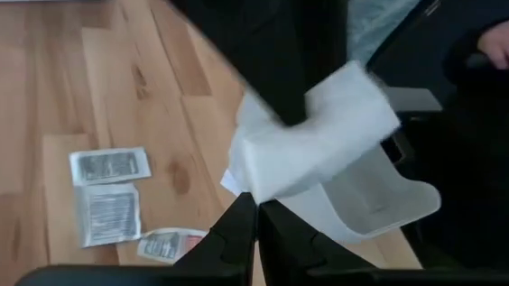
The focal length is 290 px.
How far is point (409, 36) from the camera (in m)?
1.841
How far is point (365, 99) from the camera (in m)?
0.105
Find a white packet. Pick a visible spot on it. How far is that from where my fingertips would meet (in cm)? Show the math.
Where the fingertips would meet: at (260, 210), depth ≈ 11.0 cm
White packet: at (103, 166), depth ≈ 25.4 cm
Ahead = object depth − fingertip depth = 25.4 − 11.0 = 14.4 cm
Right of the fingertips ≈ -12.3 cm
Down from the fingertips ≈ -1.3 cm
Distance = √(ahead² + right² + down²) = √(14.4² + (-12.3)² + (-1.3)²) = 19.0 cm
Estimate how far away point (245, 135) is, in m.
0.104
